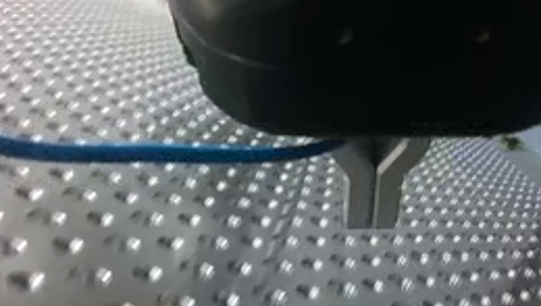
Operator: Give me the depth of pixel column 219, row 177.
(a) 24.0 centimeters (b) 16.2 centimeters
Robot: (a) 24.0 centimeters
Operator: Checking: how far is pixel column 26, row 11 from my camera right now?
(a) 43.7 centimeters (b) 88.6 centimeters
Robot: (a) 43.7 centimeters
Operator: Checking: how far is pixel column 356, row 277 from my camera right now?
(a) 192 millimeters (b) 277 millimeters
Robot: (a) 192 millimeters
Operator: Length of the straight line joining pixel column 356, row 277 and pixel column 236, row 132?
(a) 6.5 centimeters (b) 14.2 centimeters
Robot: (b) 14.2 centimeters
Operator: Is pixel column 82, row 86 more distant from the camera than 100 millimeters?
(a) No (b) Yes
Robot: (b) Yes
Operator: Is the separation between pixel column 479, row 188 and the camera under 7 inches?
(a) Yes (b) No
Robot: (b) No
